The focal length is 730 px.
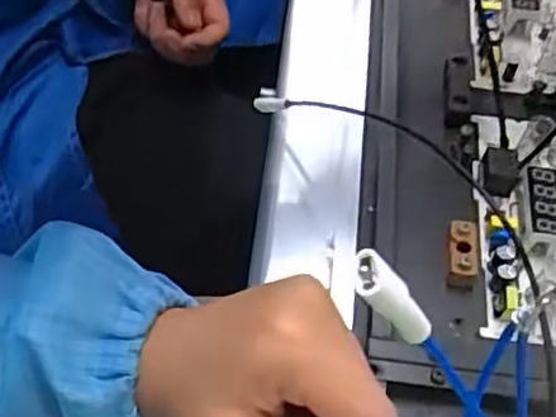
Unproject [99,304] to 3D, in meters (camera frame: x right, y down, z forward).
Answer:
(-0.069, 0.037, 0.276)

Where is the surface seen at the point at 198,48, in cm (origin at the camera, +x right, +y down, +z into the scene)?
(-6.6, -12.9, 61.1)

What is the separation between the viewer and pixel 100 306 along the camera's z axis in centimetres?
27.5

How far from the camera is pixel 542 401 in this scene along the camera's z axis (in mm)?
300

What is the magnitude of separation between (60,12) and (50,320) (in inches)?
16.61

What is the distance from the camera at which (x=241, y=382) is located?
239 millimetres

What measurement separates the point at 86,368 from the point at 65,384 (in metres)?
0.01

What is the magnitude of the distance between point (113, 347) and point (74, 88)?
15.25 inches

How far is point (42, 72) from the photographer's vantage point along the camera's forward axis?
60.1 cm

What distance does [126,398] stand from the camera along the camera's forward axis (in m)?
0.27

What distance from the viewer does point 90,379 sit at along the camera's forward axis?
26.7 centimetres

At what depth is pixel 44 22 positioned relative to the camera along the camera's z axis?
614 mm

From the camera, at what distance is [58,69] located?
1.990 feet

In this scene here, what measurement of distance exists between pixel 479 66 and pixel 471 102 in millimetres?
33

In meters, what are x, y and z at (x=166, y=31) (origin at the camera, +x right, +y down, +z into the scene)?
(-0.091, -0.142, 0.608)

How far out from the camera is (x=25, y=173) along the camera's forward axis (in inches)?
23.35
